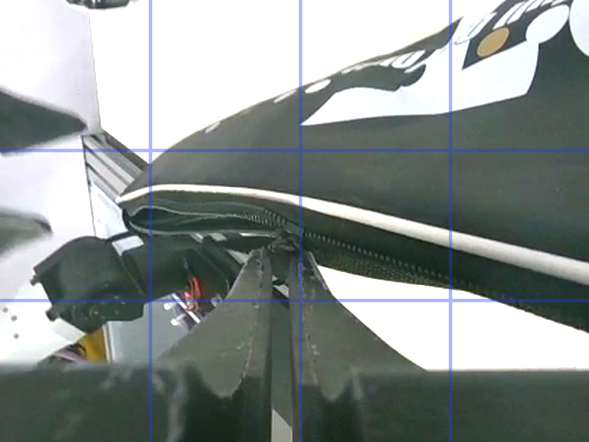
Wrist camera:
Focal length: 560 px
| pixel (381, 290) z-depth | 40 cm |
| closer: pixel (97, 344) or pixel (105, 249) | pixel (105, 249) |
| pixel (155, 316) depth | 79 cm |
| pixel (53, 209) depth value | 85 cm |
